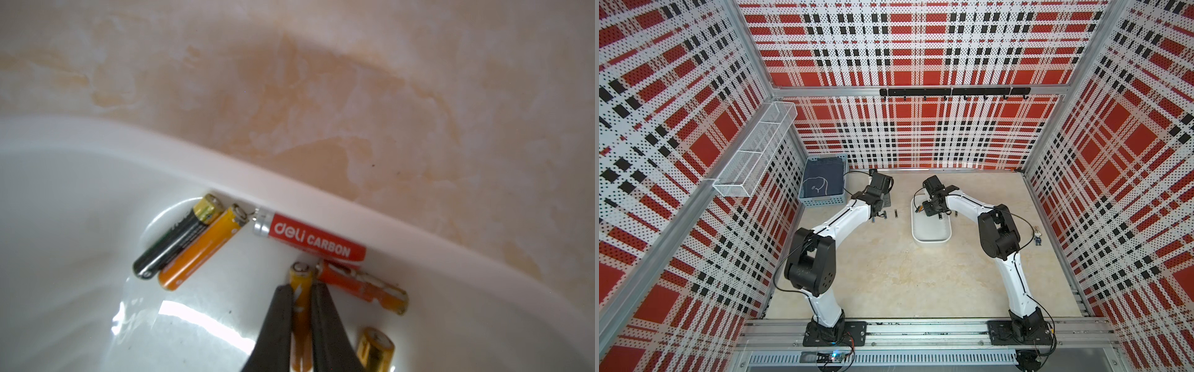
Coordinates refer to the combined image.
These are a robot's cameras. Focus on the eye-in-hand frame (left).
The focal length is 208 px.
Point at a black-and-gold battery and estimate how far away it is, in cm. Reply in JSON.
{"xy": [177, 238], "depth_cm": 8.7}
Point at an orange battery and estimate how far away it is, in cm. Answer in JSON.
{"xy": [199, 248], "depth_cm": 8.6}
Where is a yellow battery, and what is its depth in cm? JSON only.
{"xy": [301, 270], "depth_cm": 9.1}
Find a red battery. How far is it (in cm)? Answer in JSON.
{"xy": [315, 240], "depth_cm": 8.6}
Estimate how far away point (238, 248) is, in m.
0.10
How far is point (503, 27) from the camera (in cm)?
10.3
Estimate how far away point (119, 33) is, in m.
0.10
